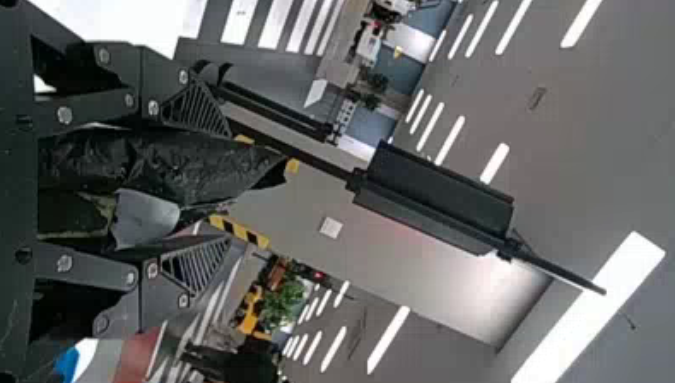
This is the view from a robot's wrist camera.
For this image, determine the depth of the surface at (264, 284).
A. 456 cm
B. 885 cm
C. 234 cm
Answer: B
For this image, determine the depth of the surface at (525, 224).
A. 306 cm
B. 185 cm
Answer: A
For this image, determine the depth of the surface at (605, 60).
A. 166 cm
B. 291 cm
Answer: B
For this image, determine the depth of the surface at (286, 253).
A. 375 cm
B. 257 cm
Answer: B
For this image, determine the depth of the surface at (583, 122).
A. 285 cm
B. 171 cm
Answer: A
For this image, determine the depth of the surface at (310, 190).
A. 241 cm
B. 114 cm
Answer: A
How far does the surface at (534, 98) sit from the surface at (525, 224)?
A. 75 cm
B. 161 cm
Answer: B
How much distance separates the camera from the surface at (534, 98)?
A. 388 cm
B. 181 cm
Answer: A
